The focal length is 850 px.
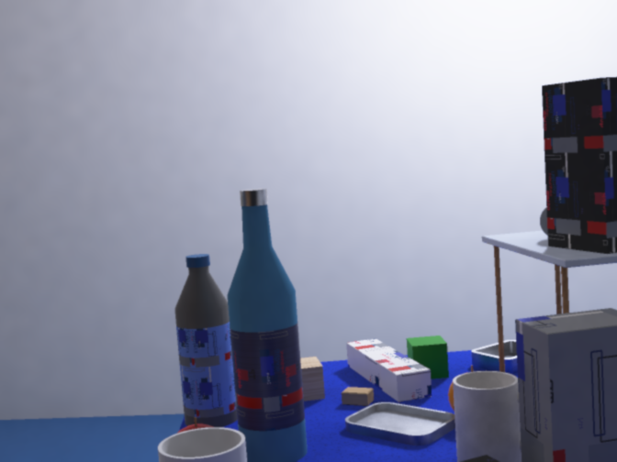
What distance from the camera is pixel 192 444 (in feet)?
2.479

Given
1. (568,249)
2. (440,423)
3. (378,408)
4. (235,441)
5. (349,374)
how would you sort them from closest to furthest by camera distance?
1. (235,441)
2. (568,249)
3. (440,423)
4. (378,408)
5. (349,374)

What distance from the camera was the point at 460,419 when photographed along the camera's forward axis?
2.871ft

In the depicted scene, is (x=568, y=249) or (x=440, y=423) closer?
(x=568, y=249)

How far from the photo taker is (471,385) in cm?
91.6

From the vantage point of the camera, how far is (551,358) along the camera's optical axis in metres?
0.732

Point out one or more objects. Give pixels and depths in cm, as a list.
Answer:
- box (389, 369): 113.7 cm
- tray (400, 423): 102.3 cm
- block (430, 354): 120.5 cm
- bottle (205, 348): 105.5 cm

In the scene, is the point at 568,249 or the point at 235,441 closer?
the point at 235,441

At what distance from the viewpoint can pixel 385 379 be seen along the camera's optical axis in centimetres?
115.5

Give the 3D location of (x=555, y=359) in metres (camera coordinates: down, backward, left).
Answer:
(0.111, -0.733, -0.213)

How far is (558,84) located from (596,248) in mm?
181

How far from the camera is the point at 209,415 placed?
3.490 ft

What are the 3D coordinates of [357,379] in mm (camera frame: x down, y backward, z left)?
(216, -1236, -71)

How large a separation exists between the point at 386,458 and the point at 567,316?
268 mm

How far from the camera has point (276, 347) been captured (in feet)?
3.006

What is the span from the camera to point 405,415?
1052 millimetres

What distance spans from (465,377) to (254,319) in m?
0.234

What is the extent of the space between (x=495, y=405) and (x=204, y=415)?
1.264ft
